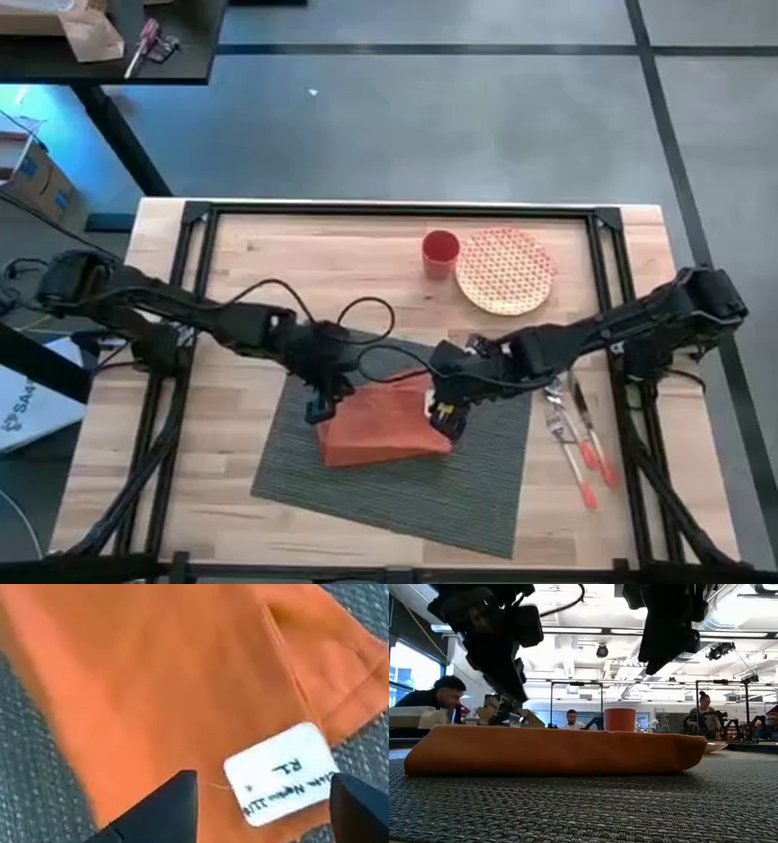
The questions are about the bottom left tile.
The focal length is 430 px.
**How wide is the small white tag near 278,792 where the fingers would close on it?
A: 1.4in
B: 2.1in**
B

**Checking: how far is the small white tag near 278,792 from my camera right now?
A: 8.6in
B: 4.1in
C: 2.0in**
A

